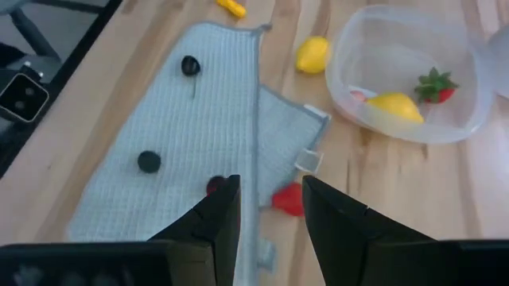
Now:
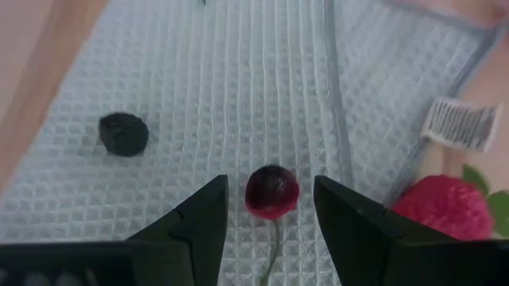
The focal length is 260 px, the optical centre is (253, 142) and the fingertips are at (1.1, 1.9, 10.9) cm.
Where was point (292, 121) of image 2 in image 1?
[232, 158]
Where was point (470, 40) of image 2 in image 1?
[317, 122]
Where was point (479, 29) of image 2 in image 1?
[321, 118]
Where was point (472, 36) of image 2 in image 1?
[318, 121]
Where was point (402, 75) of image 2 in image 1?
[288, 137]
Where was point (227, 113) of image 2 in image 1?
[201, 153]
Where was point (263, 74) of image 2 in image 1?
[220, 134]
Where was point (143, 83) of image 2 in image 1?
[159, 137]
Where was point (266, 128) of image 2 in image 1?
[220, 161]
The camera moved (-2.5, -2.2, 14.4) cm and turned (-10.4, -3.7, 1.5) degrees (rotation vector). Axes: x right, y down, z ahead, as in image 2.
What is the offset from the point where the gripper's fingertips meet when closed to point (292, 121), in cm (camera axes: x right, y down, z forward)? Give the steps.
Match in image 1: (232, 158)
Lens distortion: small
Without the rotation = (232, 158) rotated by (10.4, 3.7, -1.5) degrees = (249, 111)
Parallax in x = 249 - 292 = -43 px
Pixels from centre = 249 - 253 = -4 px
Depth = (focal length * move right - pixels from centre * move ahead) / parallax = (260 * (-2.5) - (-4) * 14.4) / (-43) = (-650 - (-57.6)) / (-43) = -592.4 / (-43) = 13.8 cm
Right of the camera = (x - centre x) * depth / focal length = (292 - 253) * 13.8 / 260 = 2.1 cm
Down from the camera = (y - centre y) * depth / focal length = (121 - 142) * 13.8 / 260 = -1.1 cm
Offset = (right, down, depth) - fingertips = (2.1, -1.1, 13.8) - (1.1, 1.9, 10.9) = (1.0, -3.0, 2.9) cm
Between the fingers? no
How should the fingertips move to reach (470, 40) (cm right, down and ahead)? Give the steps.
Match in image 1: (317, 122)
Lens distortion: small
Without the rotation = (317, 122) rotated by (10.4, 3.7, -1.5) degrees = (336, 70)
Parallax in x = 336 - 470 = -134 px
Pixels from centre = 336 - 253 = 83 px
Depth = (focal length * move right - pixels from centre * move ahead) / parallax = (260 * (-2.5) - 83 * 14.4) / (-134) = (-650 - 1195.2) / (-134) = -1845.2 / (-134) = 13.8 cm
Right of the camera ~ 11.7 cm
Down from the camera ~ -5.5 cm
Offset = (right, down, depth) - fingertips = (11.7, -5.5, 13.8) - (1.1, 1.9, 10.9) = (10.6, -7.4, 2.9) cm
Between the fingers? no
